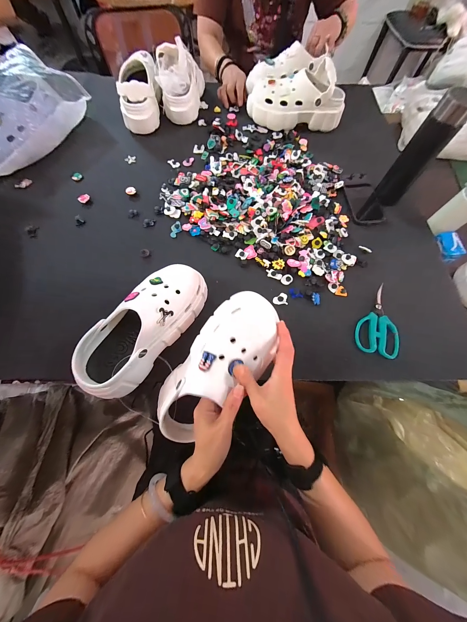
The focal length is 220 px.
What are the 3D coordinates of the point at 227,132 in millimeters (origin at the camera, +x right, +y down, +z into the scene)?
(-17, -517, 628)

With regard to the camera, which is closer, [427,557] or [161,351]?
[161,351]

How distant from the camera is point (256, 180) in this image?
1.797 ft

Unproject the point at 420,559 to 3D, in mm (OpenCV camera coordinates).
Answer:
(416, 554, 482)

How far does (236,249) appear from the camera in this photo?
0.490 m

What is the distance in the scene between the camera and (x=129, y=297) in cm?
34.6

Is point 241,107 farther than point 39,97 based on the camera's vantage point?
Yes

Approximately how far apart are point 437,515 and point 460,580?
5.96 inches

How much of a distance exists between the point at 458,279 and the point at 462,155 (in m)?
0.518

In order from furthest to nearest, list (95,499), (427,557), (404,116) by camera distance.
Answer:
(404,116), (95,499), (427,557)

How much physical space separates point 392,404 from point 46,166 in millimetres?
1108

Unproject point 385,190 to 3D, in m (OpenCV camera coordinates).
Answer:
(0.378, -0.300, 0.540)

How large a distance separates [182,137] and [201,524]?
834mm

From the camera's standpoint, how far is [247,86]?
0.666 metres

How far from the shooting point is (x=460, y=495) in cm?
40.4

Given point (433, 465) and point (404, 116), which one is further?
point (404, 116)

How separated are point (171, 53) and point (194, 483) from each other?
97.1 centimetres

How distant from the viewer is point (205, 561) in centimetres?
20.1

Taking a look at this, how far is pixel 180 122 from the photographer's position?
2.069ft

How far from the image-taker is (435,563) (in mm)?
465

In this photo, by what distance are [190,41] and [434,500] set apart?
1867mm

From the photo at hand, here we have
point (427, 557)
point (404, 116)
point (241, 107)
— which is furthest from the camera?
point (404, 116)

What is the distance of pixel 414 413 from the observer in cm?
55.1
